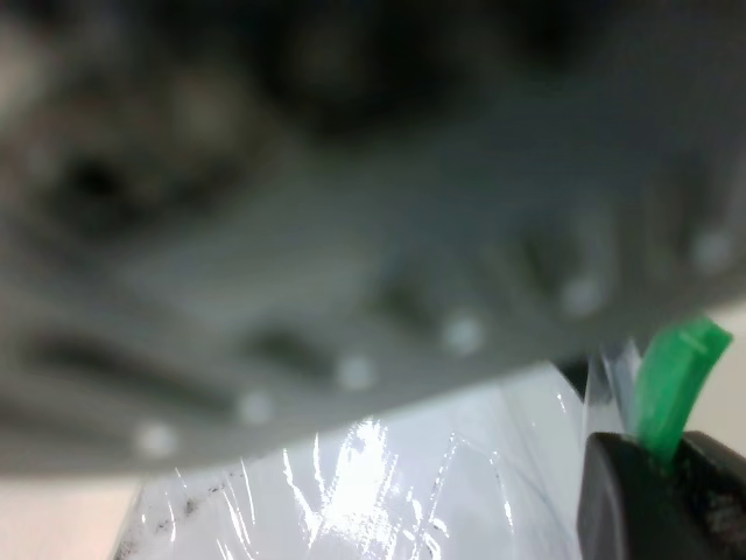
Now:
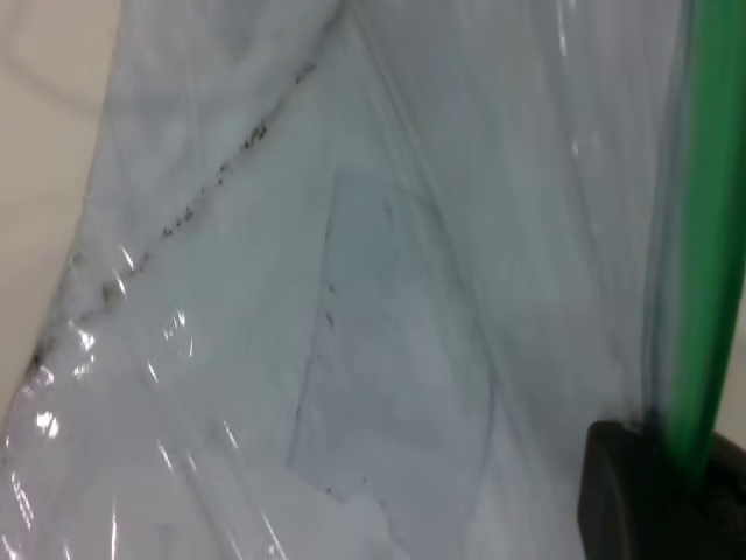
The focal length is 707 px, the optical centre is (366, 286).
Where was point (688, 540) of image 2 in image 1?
on the gripper
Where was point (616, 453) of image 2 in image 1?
on the gripper
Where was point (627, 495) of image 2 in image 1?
on the gripper
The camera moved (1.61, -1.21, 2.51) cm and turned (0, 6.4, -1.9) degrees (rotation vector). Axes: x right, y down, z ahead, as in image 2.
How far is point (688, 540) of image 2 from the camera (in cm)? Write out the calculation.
In image 1: it moves with the camera, so can't triangulate
Depth ≈ 9.0 cm
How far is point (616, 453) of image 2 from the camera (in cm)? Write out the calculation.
In image 1: it moves with the camera, so can't triangulate
Depth ≈ 12.0 cm
